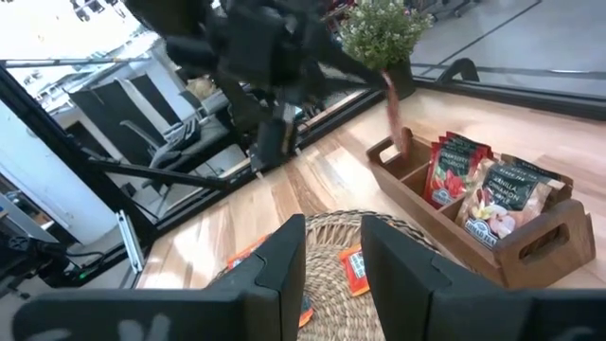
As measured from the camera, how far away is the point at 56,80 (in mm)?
3617

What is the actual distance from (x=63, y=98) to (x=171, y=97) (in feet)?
3.992

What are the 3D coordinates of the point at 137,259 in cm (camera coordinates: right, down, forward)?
(-34.4, 17.8, 62.8)

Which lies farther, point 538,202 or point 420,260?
point 538,202

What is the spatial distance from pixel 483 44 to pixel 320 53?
3.729 meters

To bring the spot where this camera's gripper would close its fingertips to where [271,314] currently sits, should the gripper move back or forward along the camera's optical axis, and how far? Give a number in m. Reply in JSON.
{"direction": "back", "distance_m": 0.057}

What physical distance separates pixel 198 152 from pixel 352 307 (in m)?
0.898

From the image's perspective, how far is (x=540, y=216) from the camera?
0.700 feet

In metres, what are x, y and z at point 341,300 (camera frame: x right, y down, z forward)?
(0.037, 0.132, 0.317)

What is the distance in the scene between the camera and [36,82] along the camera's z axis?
3.555m

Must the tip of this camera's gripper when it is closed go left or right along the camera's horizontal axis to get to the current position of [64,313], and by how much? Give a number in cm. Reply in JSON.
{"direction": "left", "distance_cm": 4.0}

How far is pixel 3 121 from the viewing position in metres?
3.185

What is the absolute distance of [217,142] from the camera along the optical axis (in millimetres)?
1096

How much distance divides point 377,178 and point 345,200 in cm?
6.5

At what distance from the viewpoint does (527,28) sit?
2957 millimetres

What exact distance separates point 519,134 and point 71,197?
14.333 ft

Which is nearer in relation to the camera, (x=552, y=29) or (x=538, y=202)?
(x=538, y=202)

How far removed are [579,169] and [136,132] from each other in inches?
145.27

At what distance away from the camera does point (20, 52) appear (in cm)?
345.3

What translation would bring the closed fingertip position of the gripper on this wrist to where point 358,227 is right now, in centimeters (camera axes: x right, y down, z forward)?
(5.8, 5.3, 28.7)

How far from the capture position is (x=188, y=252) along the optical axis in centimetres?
58.7

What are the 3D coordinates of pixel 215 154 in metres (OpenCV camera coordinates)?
(-0.322, -0.063, 1.104)

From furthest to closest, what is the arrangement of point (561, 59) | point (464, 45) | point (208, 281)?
point (464, 45)
point (561, 59)
point (208, 281)

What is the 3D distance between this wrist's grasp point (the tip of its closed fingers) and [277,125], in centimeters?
17.7

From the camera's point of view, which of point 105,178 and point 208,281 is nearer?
point 208,281

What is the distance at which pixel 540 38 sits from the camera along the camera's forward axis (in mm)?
2663

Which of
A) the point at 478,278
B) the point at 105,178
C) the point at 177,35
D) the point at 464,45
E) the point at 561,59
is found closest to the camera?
the point at 478,278
